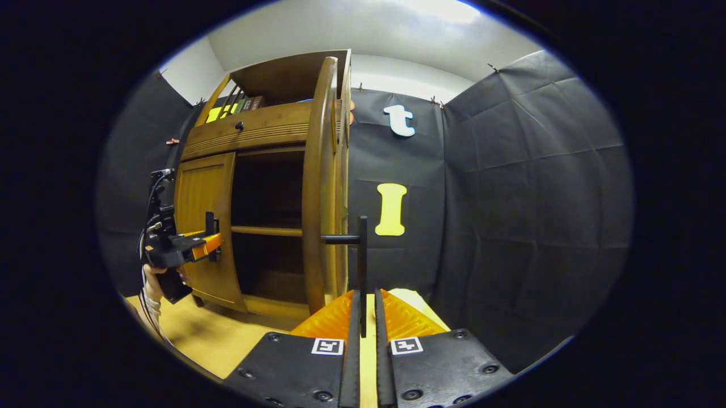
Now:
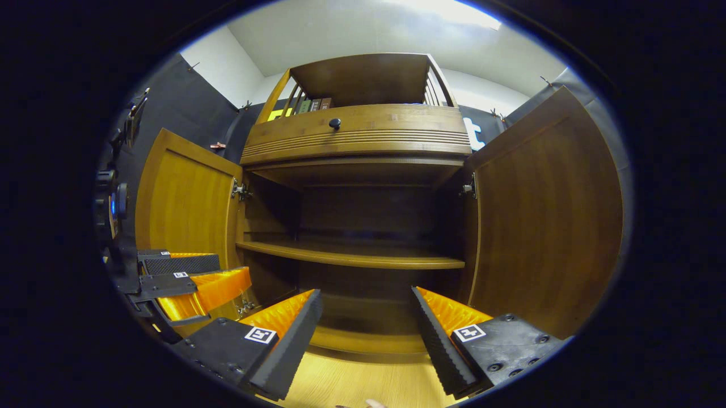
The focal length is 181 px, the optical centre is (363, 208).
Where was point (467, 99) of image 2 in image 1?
[411, 88]
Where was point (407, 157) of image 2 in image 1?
[288, 147]
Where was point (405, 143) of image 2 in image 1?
[286, 135]
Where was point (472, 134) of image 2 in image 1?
[402, 120]
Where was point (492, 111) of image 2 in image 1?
[432, 98]
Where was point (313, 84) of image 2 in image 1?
[250, 84]
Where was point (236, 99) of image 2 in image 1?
[192, 97]
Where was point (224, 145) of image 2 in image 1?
[177, 141]
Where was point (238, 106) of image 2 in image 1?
[193, 104]
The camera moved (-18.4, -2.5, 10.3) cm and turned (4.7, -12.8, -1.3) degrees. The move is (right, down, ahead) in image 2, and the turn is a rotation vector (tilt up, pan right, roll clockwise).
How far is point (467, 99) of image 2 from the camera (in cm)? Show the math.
In image 1: (411, 88)
Lens distortion: too large to triangulate
Estimated depth ≈ 99.6 cm
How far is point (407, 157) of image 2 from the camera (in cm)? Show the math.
In image 1: (288, 147)
Lens distortion: too large to triangulate
Estimated depth ≈ 34.4 cm
